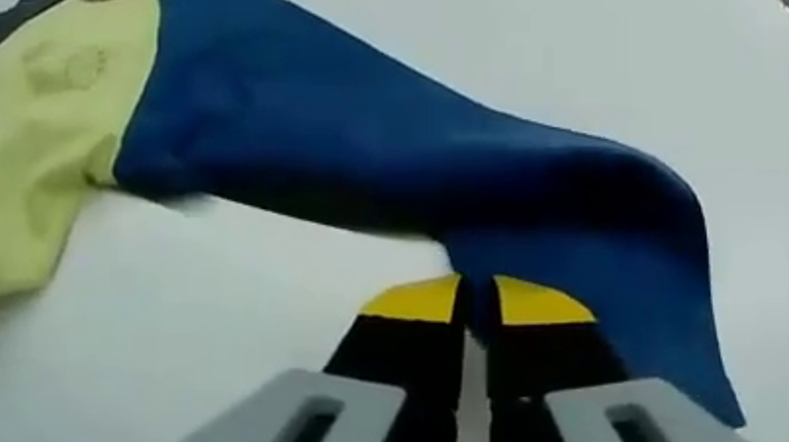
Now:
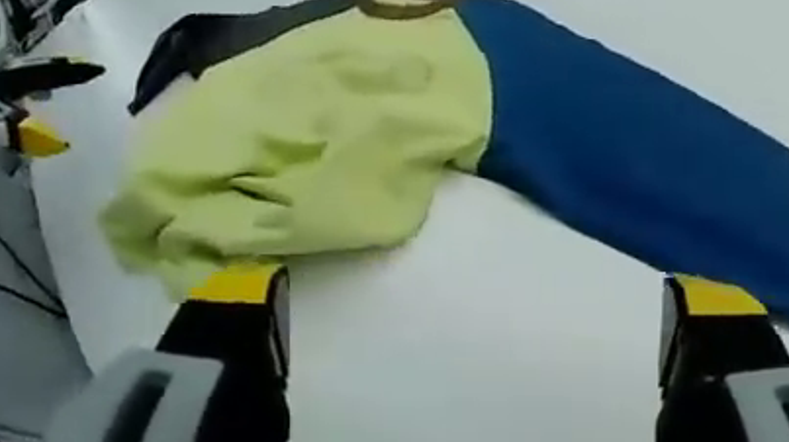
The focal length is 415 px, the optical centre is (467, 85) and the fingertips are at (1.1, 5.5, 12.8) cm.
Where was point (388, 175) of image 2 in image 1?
[23, 199]
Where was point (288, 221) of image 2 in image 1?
out of view
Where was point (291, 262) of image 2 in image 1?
out of view
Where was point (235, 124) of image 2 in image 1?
out of view
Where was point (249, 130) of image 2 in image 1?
out of view
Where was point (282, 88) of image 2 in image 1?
out of view
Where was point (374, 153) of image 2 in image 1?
[14, 172]
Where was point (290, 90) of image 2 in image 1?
out of view
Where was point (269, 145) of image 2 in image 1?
out of view
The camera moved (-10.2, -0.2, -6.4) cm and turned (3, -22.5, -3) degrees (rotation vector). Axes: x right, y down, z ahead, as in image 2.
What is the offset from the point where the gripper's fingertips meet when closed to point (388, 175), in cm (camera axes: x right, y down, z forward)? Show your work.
In image 1: (23, 199)
Lens distortion: too large to triangulate
Depth ≈ 22.2 cm
Right of the camera = (x - centre x) × depth / focal length = (388 - 467) × 22.2 / 415 = -4.2 cm
Down from the camera = (y - centre y) × depth / focal length = (175 - 85) × 22.2 / 415 = 4.8 cm
Offset = (right, down, depth) - fingertips = (-4.2, 4.8, 22.2) - (1.1, 5.5, 12.8) = (-5.3, -0.7, 9.4) cm
Between the fingers? no
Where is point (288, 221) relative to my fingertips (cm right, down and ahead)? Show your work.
In image 1: out of view, so can't triangulate
Depth ≈ 18.2 cm
Right of the camera ≈ -8.7 cm
Down from the camera ≈ 6.7 cm
Offset = (right, down, depth) - fingertips = (-8.7, 6.7, 18.2) - (1.1, 5.5, 12.8) = (-9.8, 1.2, 5.4) cm
Between the fingers? no
